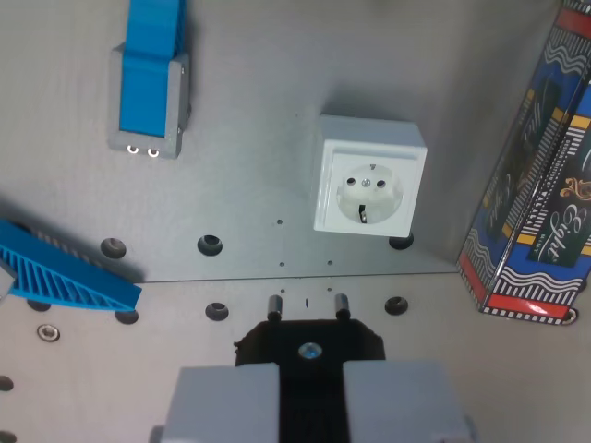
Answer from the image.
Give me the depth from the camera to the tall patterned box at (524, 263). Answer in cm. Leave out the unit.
35

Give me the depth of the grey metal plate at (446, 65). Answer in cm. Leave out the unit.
35

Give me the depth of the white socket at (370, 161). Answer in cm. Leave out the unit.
33

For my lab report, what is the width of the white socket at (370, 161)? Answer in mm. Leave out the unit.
62

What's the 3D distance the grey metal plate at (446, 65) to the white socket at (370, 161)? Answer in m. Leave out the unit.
0.08

